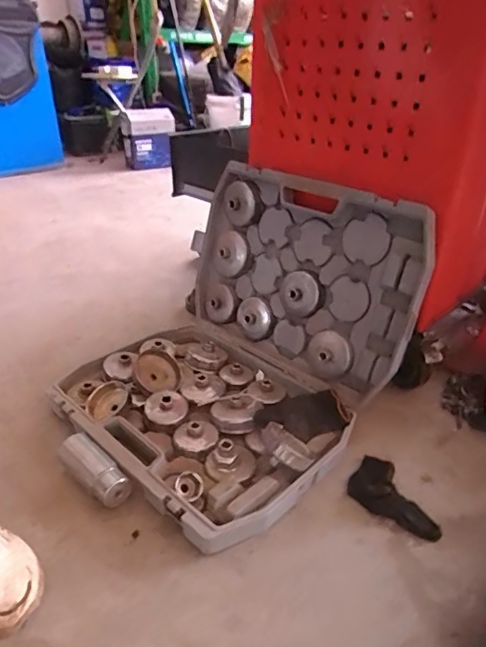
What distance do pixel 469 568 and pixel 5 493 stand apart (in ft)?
2.320

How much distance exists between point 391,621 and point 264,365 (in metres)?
0.512

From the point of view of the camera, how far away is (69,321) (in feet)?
3.929

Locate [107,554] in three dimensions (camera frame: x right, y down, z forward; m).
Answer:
(-0.187, 0.318, 0.640)

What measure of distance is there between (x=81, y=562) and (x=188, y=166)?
3.215ft

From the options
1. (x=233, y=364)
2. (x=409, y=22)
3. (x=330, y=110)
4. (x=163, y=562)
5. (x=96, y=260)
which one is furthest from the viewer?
(x=96, y=260)

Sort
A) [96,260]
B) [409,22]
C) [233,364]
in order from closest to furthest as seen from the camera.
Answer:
[409,22]
[233,364]
[96,260]

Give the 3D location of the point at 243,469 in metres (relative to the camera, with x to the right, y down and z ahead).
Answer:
(0.000, 0.231, 0.736)

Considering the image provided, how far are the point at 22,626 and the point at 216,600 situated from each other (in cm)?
23.0

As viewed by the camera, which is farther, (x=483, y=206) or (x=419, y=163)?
(x=419, y=163)

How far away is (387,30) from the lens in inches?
28.66

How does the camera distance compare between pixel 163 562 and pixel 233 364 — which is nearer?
pixel 163 562

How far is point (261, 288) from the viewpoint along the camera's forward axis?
999 millimetres

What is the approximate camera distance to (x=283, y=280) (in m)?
0.952

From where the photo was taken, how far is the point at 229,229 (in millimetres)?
1015

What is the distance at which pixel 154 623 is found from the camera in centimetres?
56.2

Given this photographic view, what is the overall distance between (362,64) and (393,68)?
53 mm

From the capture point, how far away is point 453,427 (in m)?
0.887

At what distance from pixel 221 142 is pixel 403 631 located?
3.789 ft

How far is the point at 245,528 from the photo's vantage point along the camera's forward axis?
63.0 centimetres

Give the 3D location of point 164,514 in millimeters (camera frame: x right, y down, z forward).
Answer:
(-114, 280, 681)

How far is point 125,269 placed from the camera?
4.766 ft

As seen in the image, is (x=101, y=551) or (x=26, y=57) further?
(x=26, y=57)
